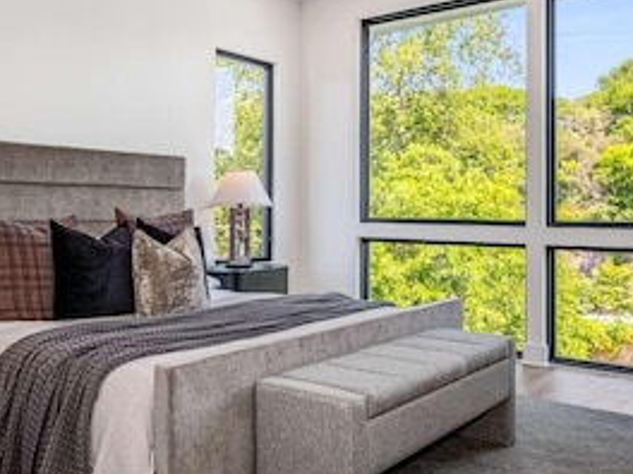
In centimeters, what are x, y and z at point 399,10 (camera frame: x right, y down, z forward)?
(67, -184, 558)

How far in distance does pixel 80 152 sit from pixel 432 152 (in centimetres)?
269

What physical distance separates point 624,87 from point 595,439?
7.94 feet

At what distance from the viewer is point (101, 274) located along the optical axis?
337 centimetres

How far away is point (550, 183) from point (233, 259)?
2.35m

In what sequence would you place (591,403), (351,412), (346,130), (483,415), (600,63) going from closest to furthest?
(351,412) < (483,415) < (591,403) < (600,63) < (346,130)

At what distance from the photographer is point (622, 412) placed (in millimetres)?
3759

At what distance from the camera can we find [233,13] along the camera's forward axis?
18.1 feet

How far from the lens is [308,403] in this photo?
2.24 metres

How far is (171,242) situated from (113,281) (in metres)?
0.44

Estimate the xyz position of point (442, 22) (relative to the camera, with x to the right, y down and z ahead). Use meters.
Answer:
(1.00, -1.71, 5.48)

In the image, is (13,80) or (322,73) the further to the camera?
(322,73)

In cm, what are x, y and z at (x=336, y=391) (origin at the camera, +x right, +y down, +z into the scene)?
(6, 49, 226)

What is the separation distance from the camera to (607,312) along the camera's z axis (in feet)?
15.5

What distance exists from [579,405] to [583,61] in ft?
7.70

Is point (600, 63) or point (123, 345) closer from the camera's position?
point (123, 345)

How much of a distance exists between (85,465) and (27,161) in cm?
227

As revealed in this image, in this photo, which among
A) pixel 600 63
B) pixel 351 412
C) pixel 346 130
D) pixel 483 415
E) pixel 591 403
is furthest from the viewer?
pixel 346 130

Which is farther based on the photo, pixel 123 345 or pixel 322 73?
pixel 322 73

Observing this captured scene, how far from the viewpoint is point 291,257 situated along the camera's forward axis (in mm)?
6164

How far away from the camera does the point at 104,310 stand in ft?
11.0

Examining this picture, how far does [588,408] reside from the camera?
383cm

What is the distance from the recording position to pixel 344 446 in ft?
7.10
